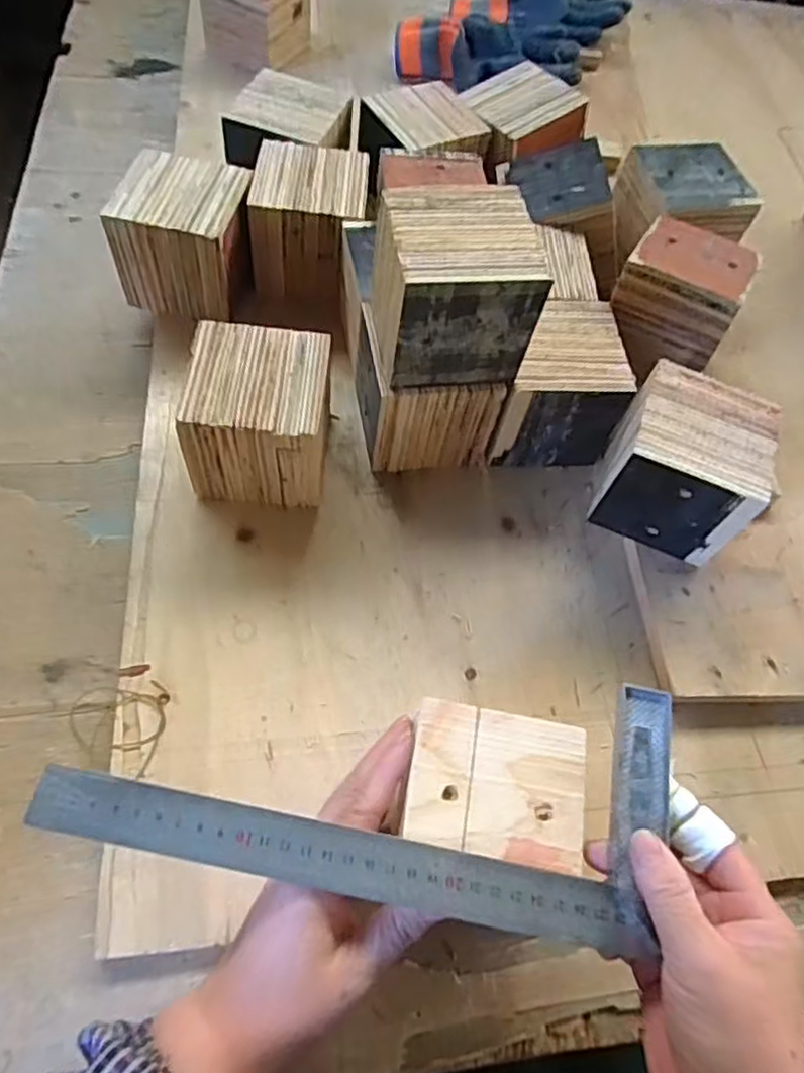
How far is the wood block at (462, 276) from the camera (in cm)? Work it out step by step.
Edges: (462, 186), (462, 385)
True span ≈ 13.1 cm
Span in the image = 385 - 186 = 199 px
Focal length ≈ 680 px
Depth = focal length × true span / span in the image = 680 × 13.1 / 199 = 44.8 cm
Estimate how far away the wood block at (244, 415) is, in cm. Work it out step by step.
Edges: (255, 325), (257, 505)
True span ≈ 13.1 cm
Span in the image = √((257 - 255)² + (505 - 325)²) = 180 px
Depth = focal length × true span / span in the image = 680 × 13.1 / 180 = 49.5 cm
